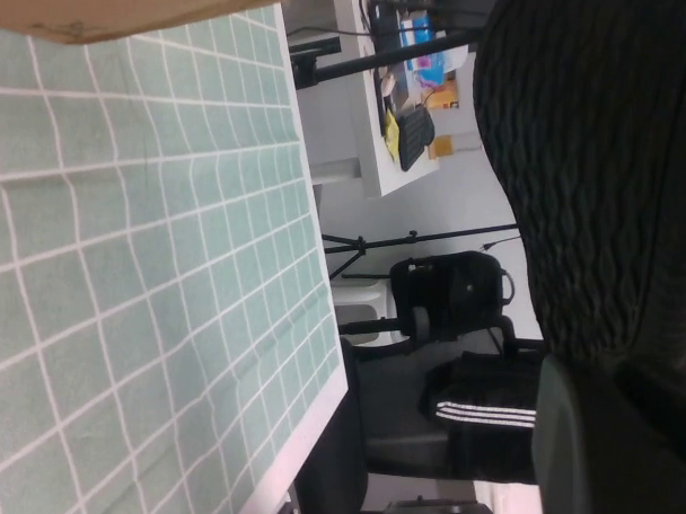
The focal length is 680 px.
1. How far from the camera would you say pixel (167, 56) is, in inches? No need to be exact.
About 18in.
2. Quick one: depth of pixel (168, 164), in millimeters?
About 436mm.
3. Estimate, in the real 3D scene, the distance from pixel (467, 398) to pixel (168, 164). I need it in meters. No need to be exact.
About 1.40m.
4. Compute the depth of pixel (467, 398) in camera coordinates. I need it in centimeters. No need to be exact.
About 171cm.
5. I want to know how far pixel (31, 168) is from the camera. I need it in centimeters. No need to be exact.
About 31cm.
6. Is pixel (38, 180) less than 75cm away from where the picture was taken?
Yes.
